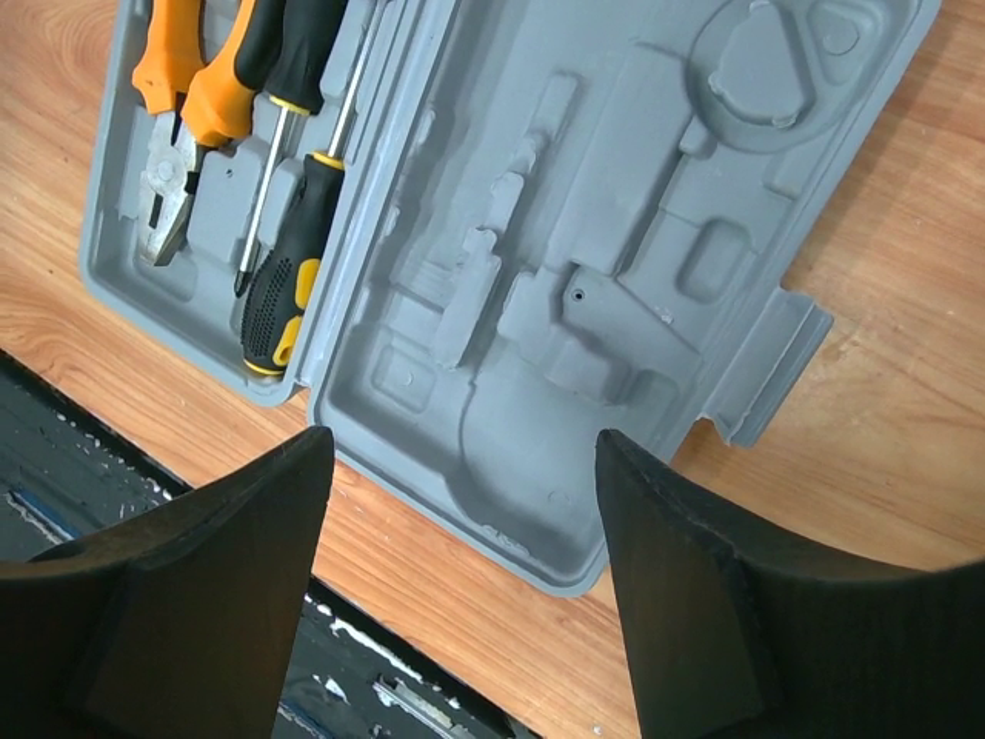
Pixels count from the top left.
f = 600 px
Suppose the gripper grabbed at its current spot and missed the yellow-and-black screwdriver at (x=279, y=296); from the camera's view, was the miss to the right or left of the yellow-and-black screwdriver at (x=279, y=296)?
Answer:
Right.
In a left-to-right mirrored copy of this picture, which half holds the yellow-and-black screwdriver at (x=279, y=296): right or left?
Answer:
Right.
